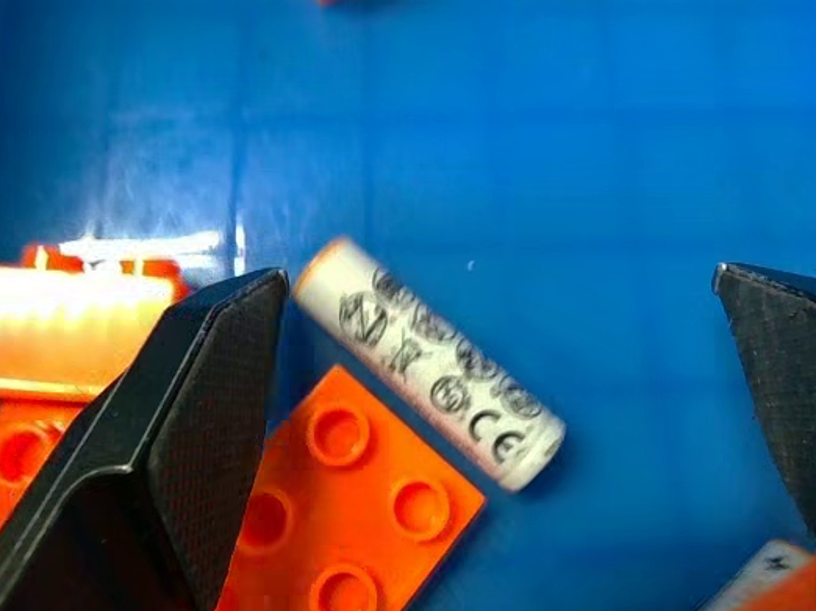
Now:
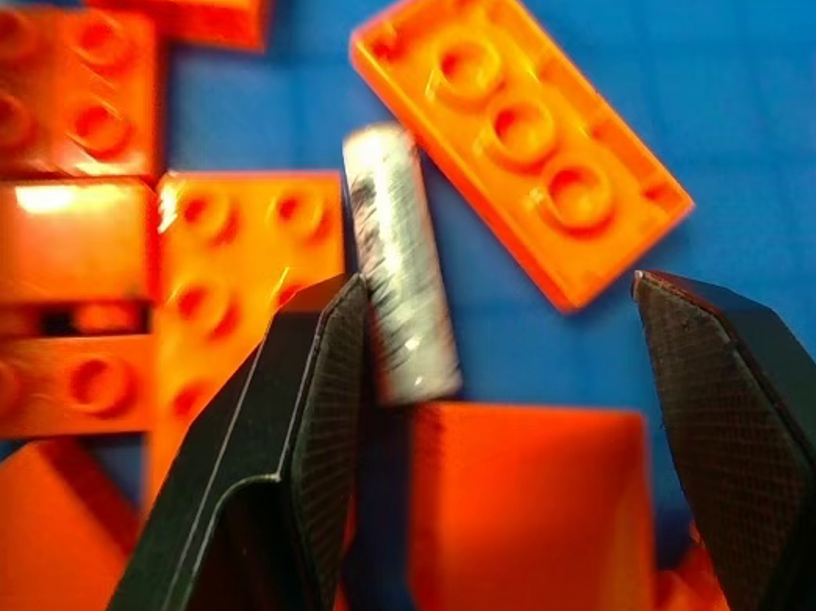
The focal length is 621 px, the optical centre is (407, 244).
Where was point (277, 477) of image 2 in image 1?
on the gripper
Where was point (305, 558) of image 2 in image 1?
on the gripper
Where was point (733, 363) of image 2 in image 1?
on the gripper
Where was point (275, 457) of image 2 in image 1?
on the gripper
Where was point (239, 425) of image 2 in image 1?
on the gripper
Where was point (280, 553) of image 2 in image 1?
on the gripper
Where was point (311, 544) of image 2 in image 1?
on the gripper
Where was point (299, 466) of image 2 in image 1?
on the gripper
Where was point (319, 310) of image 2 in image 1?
on the gripper
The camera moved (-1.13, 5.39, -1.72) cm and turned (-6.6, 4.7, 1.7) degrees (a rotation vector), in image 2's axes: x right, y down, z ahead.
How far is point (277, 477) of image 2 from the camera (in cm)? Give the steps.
In image 1: it moves with the camera, so can't triangulate
Depth: about 6.0 cm
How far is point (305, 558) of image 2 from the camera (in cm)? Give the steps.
In image 1: it moves with the camera, so can't triangulate
Depth: about 6.5 cm
